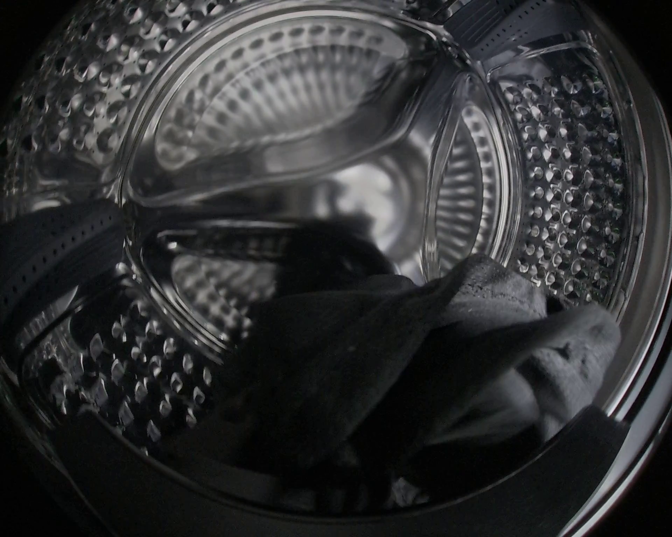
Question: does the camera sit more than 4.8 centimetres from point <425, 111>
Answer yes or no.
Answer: yes

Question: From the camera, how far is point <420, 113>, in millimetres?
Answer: 118 millimetres

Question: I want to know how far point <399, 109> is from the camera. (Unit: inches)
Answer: 4.5 inches

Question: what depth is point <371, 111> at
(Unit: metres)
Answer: 0.114 metres

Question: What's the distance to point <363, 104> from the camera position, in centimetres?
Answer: 11.3 centimetres

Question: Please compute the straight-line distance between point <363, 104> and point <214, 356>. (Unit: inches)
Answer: 12.0 inches

